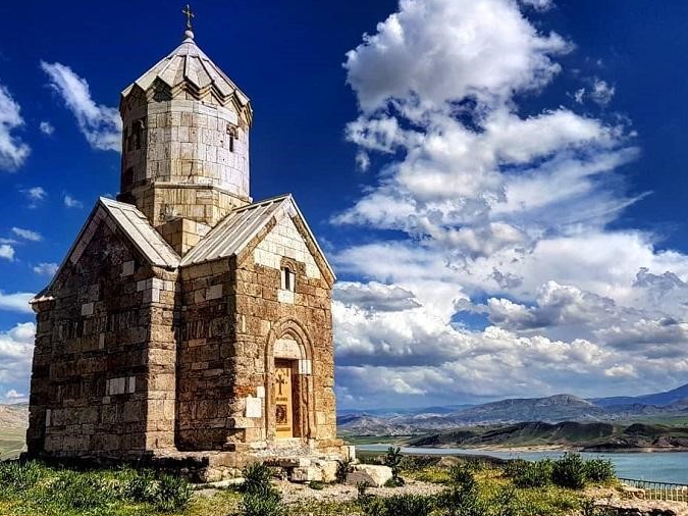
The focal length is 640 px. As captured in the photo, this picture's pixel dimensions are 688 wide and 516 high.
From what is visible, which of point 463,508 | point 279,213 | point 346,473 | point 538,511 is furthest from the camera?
point 279,213

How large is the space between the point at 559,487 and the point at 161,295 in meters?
10.2

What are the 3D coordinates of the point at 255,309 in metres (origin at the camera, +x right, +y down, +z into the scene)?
(-2.11, 1.22, 15.20)

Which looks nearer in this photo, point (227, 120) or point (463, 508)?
point (463, 508)

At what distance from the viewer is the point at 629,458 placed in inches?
2484

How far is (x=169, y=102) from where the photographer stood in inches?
729

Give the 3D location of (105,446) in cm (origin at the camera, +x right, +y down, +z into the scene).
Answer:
(-577, 455, 1541)

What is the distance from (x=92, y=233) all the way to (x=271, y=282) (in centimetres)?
557

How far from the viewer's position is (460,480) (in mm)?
14548

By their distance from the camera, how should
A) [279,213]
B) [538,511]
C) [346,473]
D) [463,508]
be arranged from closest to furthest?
[463,508] < [538,511] < [346,473] < [279,213]

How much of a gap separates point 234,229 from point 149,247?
222cm

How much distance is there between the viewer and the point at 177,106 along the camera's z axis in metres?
18.5

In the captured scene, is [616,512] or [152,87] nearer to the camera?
[616,512]

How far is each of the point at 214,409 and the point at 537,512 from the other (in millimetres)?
7157

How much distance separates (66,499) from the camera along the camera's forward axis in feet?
34.1

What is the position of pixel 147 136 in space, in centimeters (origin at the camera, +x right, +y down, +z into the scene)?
(-574, -355, 1852)

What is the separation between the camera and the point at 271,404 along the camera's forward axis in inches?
598

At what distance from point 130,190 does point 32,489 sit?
9.48m

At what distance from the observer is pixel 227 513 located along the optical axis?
10.0 m

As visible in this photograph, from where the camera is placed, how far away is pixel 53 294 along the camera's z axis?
1837cm

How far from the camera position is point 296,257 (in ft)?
55.5

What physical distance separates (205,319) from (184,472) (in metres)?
3.59

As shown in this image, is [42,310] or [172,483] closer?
[172,483]
